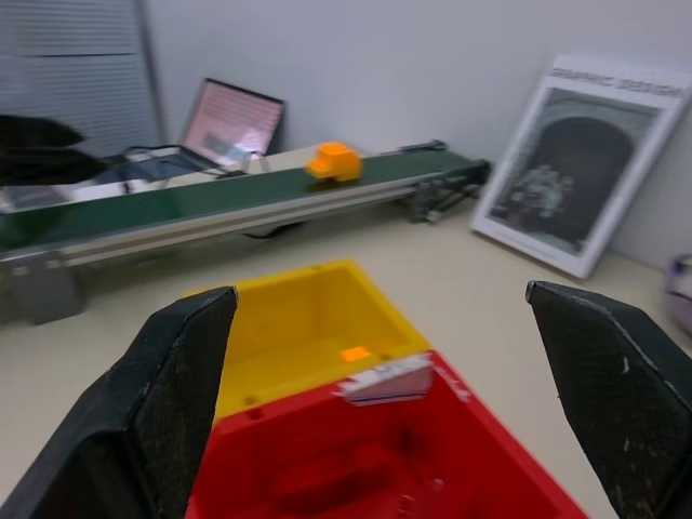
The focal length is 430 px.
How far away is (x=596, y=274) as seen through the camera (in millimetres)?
526

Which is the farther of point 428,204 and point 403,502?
point 428,204

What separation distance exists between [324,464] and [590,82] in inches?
20.93

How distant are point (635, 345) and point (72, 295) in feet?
1.401

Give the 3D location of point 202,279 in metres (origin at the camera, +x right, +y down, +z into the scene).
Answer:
(-0.146, 0.021, 0.452)

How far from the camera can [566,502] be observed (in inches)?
7.55

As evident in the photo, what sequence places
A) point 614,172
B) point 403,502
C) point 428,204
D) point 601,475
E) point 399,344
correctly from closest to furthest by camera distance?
1. point 601,475
2. point 403,502
3. point 399,344
4. point 614,172
5. point 428,204

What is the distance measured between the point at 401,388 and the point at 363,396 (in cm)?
2.7

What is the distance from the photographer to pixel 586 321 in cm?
8.0

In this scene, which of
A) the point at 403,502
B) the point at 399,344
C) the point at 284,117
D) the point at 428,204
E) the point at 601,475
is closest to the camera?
the point at 601,475

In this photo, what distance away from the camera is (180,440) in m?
0.070

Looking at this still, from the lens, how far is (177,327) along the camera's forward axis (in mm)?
74

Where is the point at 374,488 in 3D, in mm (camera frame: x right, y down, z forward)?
(21, 138, 257)

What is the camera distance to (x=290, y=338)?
1.190 feet

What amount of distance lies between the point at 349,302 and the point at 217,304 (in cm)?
26.7

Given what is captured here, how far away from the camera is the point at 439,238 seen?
574mm

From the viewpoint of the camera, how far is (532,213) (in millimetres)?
538

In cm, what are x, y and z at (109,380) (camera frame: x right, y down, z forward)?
(-3.4, 1.8, 6.3)

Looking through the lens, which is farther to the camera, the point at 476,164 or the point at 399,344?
the point at 476,164

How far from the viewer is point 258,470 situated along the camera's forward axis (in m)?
0.232

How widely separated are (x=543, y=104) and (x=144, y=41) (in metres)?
1.349

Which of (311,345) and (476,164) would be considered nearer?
(311,345)

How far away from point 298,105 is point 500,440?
909mm
